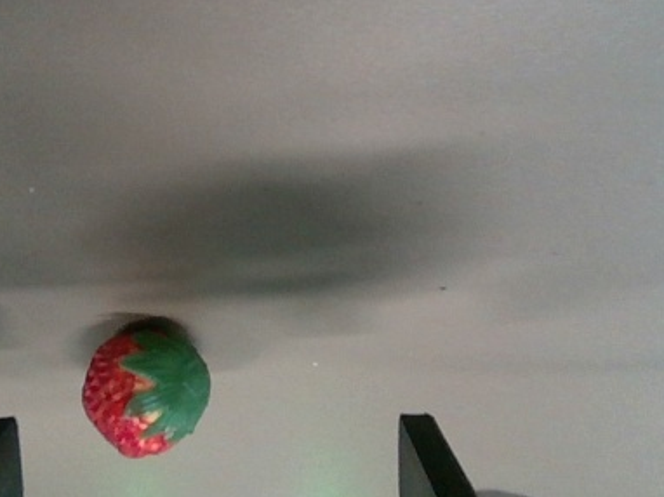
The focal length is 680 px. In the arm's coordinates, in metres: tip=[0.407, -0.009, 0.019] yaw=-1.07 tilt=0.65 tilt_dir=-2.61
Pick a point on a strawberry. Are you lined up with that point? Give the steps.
Strawberry: pixel (148, 384)
Going straight down, the gripper lands at: (210, 363)
Error right in the image ≈ -0.015 m
Error up in the image ≈ 0.006 m (measured parallel to the ground, though from here the point appears below the landing spot)
Image right, in the arm's axes = (cos(yaw), sin(yaw)) = (cos(-1.07), sin(-1.07)) = (0.480, -0.877)
Image up, in the arm's axes = (-sin(yaw), cos(yaw)) = (0.877, 0.480)
Move = error right × image right + error up × image up = -0.015 × (0.480, -0.877) + 0.006 × (0.877, 0.480) = (-0.002, 0.016) m
Goal = tip + move = (0.407, -0.009) + (-0.002, 0.016) = (0.405, 0.007) m
Distance to move = √((-0.002)² + 0.016²) = 0.016 m
Lined up (within 0.02 m)? 0.016 < 0.02, so yes
